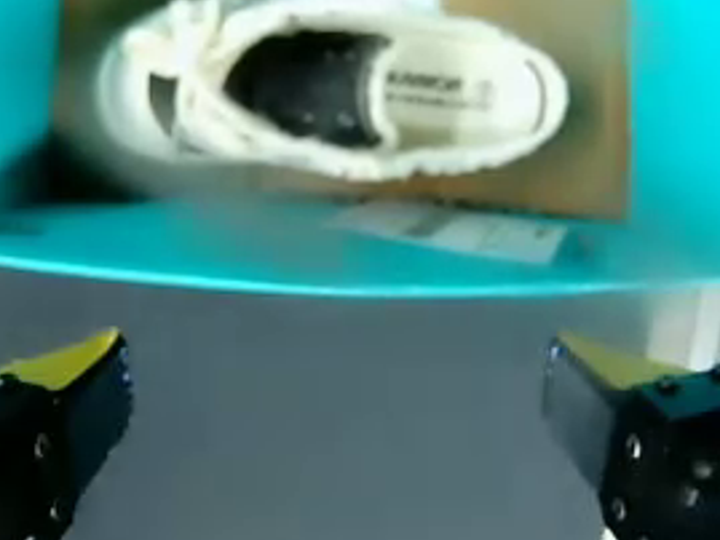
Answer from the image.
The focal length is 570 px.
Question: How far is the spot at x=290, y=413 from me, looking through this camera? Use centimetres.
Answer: around 38.1 centimeters

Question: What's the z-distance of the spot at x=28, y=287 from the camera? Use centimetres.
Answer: around 35.5 centimeters

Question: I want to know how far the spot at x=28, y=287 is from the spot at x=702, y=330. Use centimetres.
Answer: around 51.6 centimeters

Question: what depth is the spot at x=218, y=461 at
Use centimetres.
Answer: around 38.8 centimeters

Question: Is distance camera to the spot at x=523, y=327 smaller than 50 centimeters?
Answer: yes

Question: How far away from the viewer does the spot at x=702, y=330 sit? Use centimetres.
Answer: around 40.7 centimeters

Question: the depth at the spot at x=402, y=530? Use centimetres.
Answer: around 41.0 centimeters

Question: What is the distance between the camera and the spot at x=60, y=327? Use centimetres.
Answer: around 36.2 centimeters

